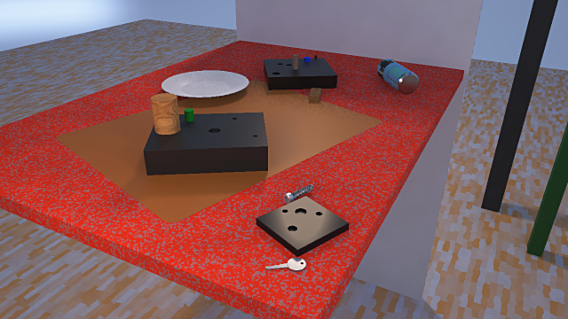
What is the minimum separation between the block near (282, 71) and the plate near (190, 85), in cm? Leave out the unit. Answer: 4.6
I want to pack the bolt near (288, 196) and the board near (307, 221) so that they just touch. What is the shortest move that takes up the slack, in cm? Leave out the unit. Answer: 0.6
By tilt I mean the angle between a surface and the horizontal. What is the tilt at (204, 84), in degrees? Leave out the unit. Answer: 1
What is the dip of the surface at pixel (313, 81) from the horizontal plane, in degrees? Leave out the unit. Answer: 90
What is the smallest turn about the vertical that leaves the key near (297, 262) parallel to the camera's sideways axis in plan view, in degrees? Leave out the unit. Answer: 18
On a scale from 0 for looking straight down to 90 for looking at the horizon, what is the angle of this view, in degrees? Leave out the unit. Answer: 62
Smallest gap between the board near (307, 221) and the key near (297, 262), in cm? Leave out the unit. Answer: 0.4
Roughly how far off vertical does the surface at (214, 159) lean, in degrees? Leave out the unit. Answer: 0
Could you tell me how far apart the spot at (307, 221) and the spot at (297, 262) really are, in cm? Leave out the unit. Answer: 7.4
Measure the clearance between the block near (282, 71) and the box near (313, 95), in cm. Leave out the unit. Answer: 3.1
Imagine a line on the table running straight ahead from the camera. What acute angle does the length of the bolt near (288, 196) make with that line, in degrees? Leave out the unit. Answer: 47
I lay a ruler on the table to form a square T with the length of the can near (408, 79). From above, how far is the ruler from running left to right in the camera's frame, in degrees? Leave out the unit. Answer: 12
